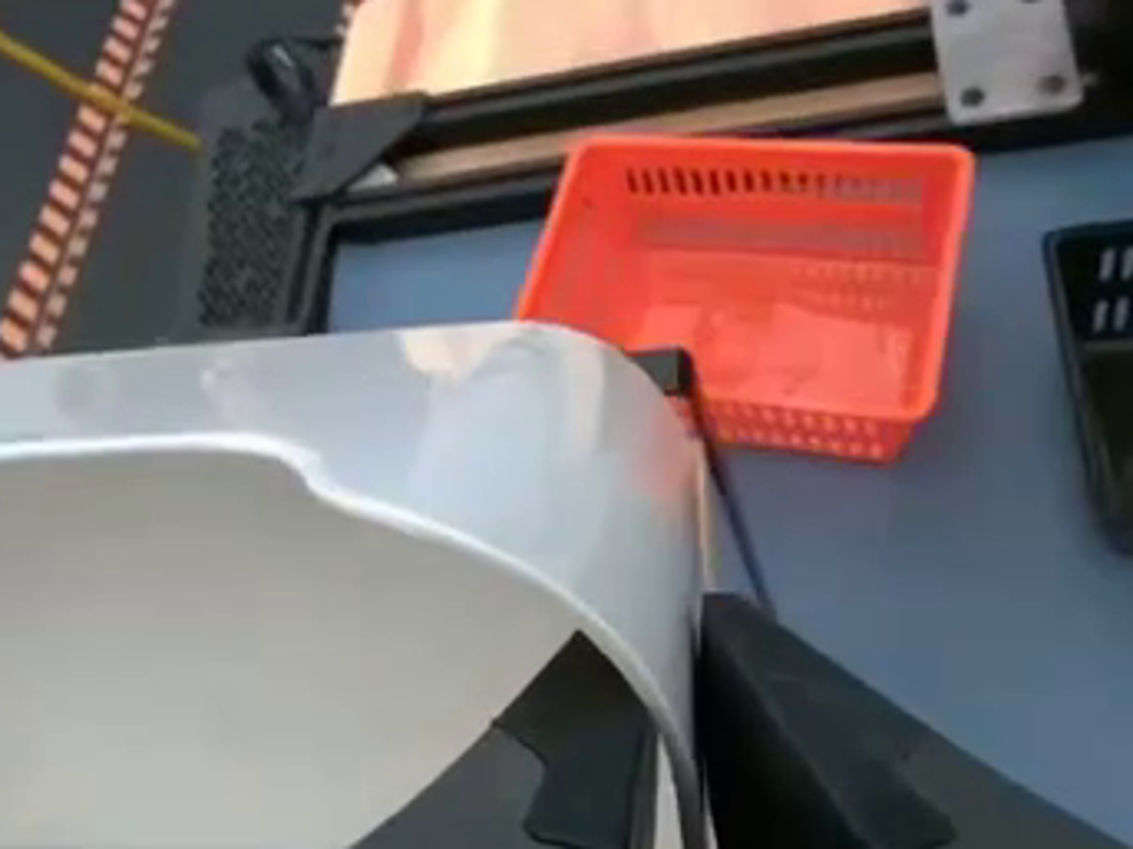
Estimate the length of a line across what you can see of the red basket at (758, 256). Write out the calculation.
Physical size ≈ 11.5 cm
Opposite edges: (720, 433), (759, 142)
Apparent size = √((759 - 720)² + (433 - 142)²) = 294 px
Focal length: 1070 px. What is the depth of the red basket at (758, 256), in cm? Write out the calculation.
Distance = focal length · physical size / apparent size = 1070 · 11.5 / 294 = 41.9 cm
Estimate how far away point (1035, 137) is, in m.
0.44
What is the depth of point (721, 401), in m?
0.39
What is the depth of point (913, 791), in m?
0.07
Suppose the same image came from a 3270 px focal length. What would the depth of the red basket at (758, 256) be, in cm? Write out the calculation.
Distance = focal length · physical size / apparent size = 3270 · 11.5 / 294 = 127.9 cm
